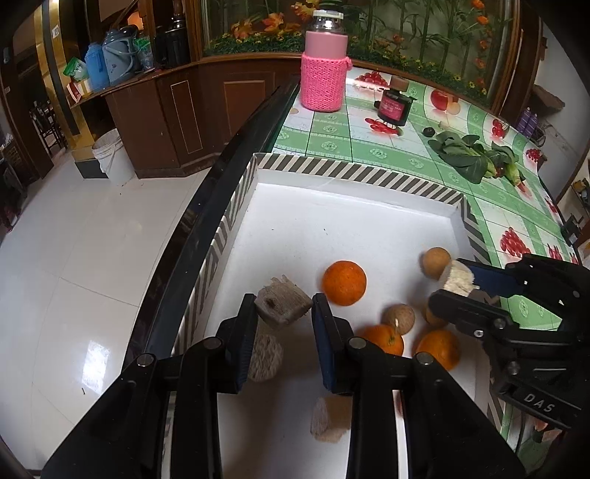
In the actual world, pixel (277,301) is how far from pixel (351,313)?

7.1cm.

From the camera's point of view, which is nearer: pixel (221,304) or pixel (378,163)?

Pixel (221,304).

Work out whether pixel (351,313) or pixel (277,301) is the more distant one.

Pixel (351,313).

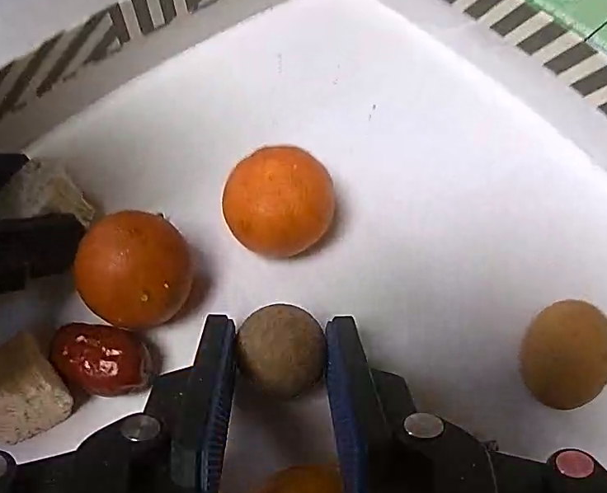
In the actual world, pixel (336,105) is how far from pixel (469,329)?

9.0cm.

From the camera's point of view, which is nearer: pixel (181,280) or pixel (350,482)?

Pixel (350,482).

Work out whether pixel (593,436) or pixel (359,208) is the more distant one.

Pixel (359,208).

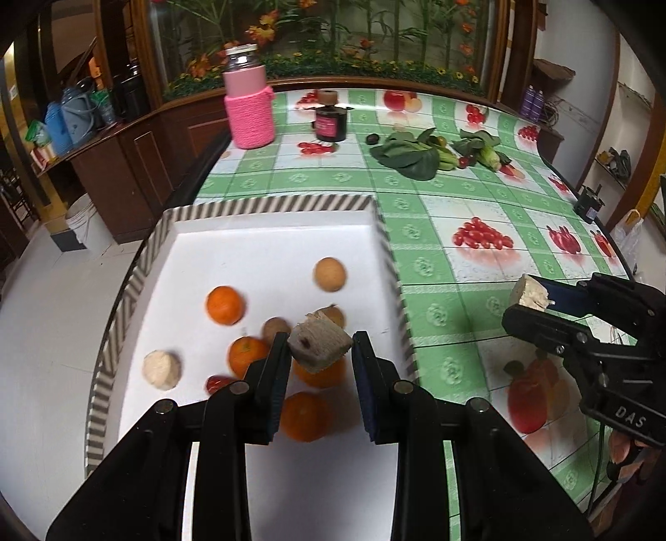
In the actual world, pixel (442,173) is how far from pixel (446,379)?

31.0cm.

From the camera's point of view, which is nearer: pixel (442,173) or pixel (187,398)?

Pixel (187,398).

Work out whether pixel (349,91) or pixel (170,254) is the more distant one.

Pixel (349,91).

